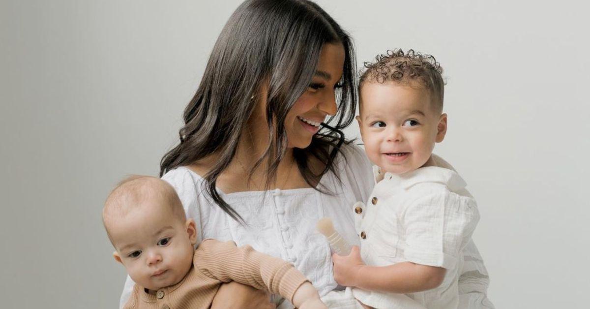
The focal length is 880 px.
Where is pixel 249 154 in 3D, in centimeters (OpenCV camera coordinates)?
(-14, 0, 263)

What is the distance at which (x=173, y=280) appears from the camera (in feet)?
7.40

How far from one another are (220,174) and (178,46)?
1.40m

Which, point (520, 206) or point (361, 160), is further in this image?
point (520, 206)

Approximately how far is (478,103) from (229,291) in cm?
198

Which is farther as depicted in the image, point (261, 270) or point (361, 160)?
point (361, 160)

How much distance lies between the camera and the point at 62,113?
3.66 m

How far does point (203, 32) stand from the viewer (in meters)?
3.85

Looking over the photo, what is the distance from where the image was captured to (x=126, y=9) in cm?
377

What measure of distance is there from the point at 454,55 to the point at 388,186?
5.52 ft

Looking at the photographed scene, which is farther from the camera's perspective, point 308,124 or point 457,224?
point 308,124

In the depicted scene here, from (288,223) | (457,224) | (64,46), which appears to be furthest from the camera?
(64,46)

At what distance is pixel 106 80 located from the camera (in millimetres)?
3746

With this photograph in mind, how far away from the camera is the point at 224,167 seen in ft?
8.35

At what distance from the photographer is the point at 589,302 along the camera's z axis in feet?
12.7

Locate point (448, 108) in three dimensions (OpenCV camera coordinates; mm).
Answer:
(682, -205, 3912)

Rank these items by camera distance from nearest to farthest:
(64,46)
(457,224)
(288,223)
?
(457,224) < (288,223) < (64,46)

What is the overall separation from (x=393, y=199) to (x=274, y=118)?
0.45 meters

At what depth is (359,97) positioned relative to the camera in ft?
7.63

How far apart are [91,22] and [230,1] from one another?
2.01 ft

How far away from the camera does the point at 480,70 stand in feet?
12.7

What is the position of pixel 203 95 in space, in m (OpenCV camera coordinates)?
(-0.28, -0.18, 2.65)

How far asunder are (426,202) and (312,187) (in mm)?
543
